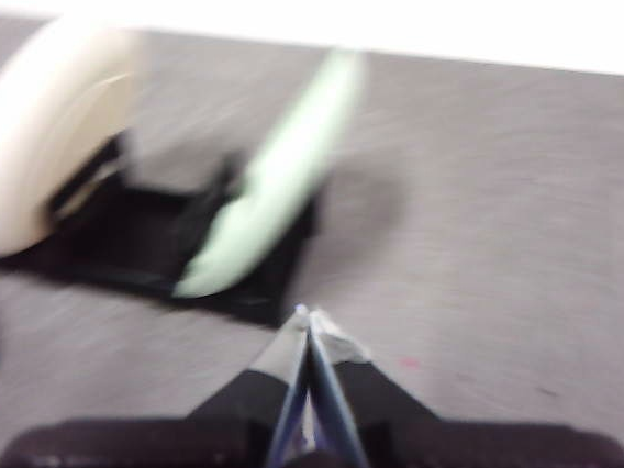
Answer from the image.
Distance (the cream plate near (43, 131), the spot at pixel (324, 122)) - 169 millimeters
Distance (the spot at pixel (70, 154), the green plate near (274, 176)) - 176 millimeters
Distance (the spot at pixel (410, 388), the spot at pixel (571, 109)) - 451 millimeters
Distance (the spot at pixel (463, 199), the spot at pixel (382, 347)) - 193 millimeters
the cream plate near (43, 131) distance to camera - 294 millimeters
the green plate near (274, 176) distance to camera - 248 millimeters
